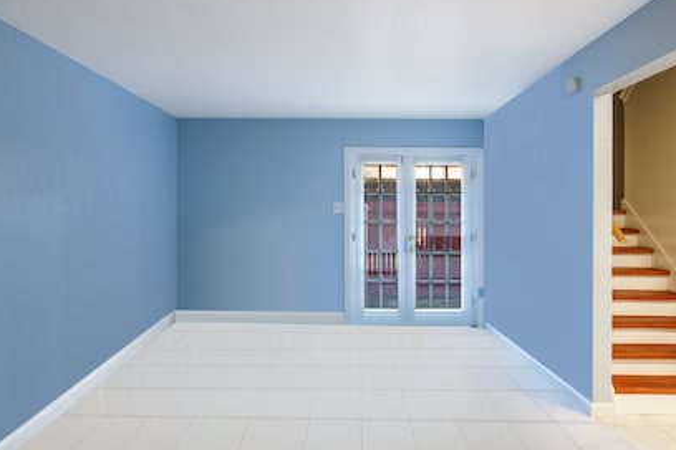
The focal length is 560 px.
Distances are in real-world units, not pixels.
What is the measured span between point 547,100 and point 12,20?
11.9 ft

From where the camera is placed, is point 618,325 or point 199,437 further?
point 618,325

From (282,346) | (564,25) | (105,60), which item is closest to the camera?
(564,25)

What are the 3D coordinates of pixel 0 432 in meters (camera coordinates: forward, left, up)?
(3.04, 1.79, -1.11)

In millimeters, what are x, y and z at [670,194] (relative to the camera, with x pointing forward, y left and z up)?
(4612, -2796, 256)

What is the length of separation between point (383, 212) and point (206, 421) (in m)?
3.62

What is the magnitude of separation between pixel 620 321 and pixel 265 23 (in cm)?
335

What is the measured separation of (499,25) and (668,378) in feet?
8.81

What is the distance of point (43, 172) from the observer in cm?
363

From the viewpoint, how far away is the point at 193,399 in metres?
3.98

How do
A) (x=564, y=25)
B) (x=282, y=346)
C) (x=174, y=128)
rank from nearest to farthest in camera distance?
(x=564, y=25) < (x=282, y=346) < (x=174, y=128)

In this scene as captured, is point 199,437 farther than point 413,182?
No

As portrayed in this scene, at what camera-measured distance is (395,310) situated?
21.7ft

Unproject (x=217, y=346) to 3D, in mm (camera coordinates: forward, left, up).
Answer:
(5470, 1159, -1185)

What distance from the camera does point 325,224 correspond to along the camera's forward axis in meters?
6.52

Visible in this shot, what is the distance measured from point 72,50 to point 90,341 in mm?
2089

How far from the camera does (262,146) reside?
6.55m

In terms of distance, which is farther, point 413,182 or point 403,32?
point 413,182

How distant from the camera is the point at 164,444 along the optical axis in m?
3.22

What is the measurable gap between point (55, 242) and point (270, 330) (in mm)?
2900

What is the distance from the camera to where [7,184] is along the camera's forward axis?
3201 millimetres

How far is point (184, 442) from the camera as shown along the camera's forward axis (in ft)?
10.6

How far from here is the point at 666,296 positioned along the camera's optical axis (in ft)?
14.3
